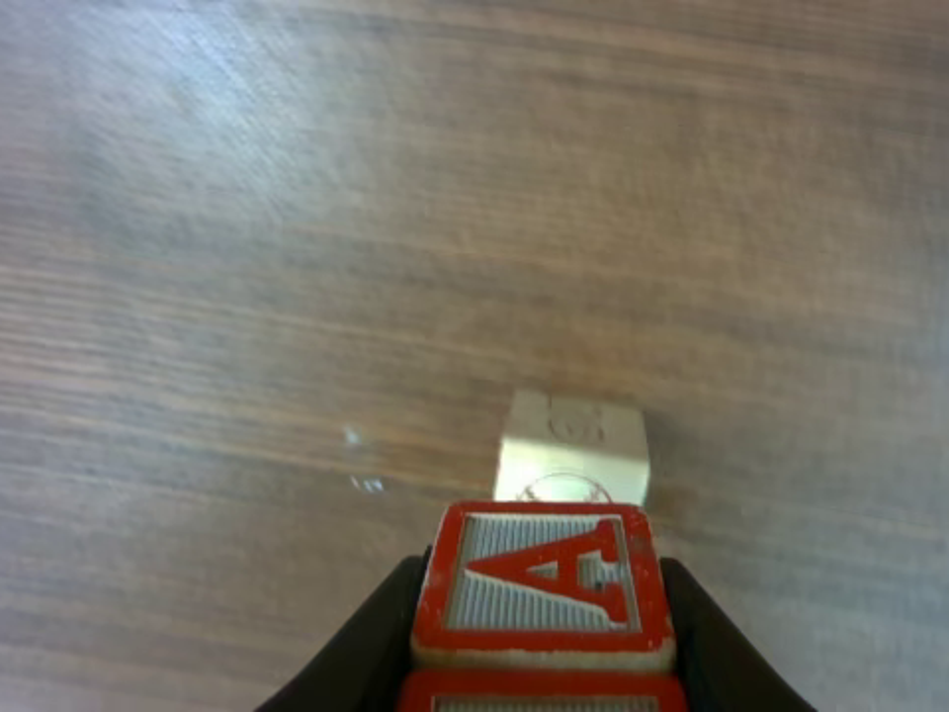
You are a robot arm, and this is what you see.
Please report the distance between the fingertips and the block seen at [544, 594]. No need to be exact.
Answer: I'd put it at 2cm.
